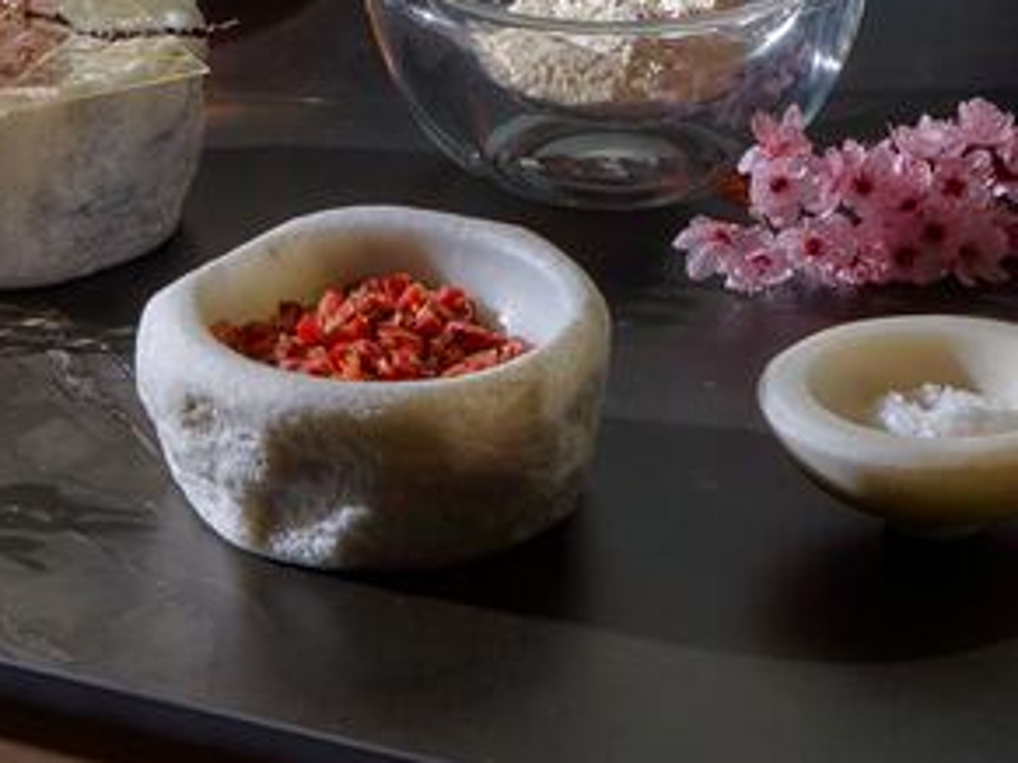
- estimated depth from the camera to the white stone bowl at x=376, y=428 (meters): 1.6
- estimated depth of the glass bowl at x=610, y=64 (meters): 1.8
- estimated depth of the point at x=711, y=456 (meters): 1.7
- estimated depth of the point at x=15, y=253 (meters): 1.8
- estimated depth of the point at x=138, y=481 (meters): 1.7
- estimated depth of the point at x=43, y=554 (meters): 1.6
